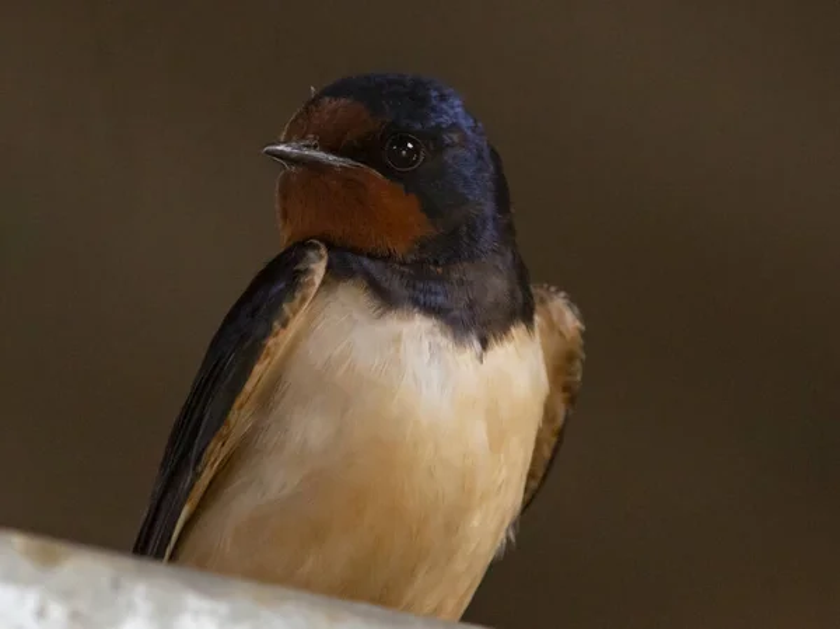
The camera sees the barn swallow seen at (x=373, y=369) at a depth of 21.9 cm.
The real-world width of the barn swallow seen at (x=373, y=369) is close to 4.3 cm.
